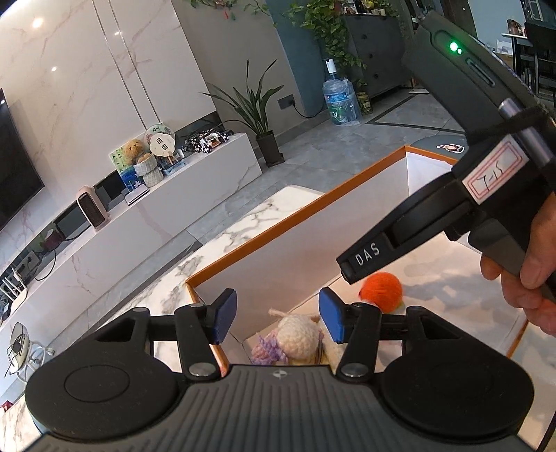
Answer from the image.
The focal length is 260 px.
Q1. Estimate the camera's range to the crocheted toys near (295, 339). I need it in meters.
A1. 0.17 metres

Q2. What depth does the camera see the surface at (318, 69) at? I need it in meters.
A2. 1.99 metres

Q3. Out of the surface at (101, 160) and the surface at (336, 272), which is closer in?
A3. The surface at (336, 272)

